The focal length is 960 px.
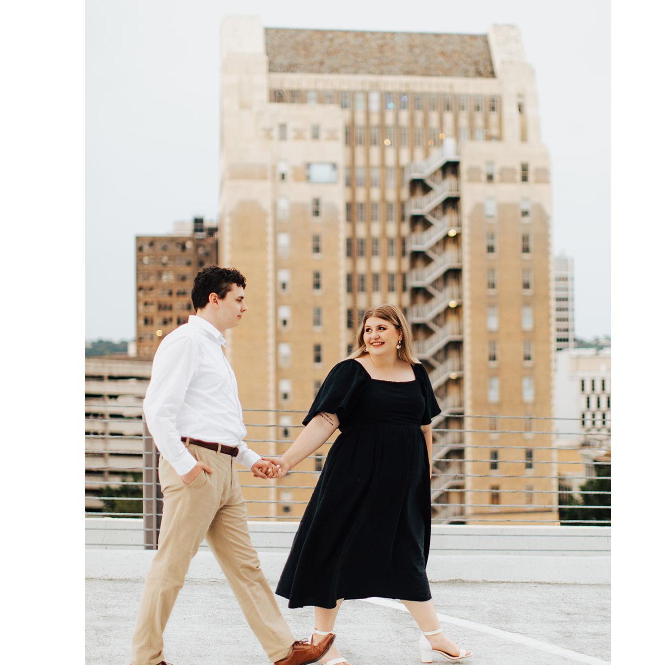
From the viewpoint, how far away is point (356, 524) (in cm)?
395

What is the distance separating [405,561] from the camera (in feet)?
13.0

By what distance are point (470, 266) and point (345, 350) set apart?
1188 cm

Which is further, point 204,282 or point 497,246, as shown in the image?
point 497,246

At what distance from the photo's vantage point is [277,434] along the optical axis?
7567 centimetres

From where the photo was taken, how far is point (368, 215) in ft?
258

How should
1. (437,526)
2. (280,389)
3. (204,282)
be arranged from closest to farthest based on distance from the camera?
(204,282) → (437,526) → (280,389)

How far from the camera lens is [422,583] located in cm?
395

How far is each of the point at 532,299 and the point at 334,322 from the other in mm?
16237

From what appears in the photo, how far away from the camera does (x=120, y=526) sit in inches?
247

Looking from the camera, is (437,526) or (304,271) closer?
(437,526)

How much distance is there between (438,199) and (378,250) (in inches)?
252

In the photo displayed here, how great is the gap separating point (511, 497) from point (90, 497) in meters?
68.6

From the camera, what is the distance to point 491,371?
75.4 meters

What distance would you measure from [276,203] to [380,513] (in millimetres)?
71804

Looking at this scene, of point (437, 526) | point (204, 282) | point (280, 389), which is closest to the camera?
point (204, 282)

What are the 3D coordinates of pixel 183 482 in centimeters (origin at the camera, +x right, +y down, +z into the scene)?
(-55, 55, 351)

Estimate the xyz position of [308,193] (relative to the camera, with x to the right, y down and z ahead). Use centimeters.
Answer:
(-191, -1098, 7532)

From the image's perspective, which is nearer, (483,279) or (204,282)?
(204,282)

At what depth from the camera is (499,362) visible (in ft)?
247

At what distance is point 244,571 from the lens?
3693mm

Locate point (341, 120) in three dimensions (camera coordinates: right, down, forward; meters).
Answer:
(0.75, -16.84, 75.82)

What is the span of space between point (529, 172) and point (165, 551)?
76335 millimetres
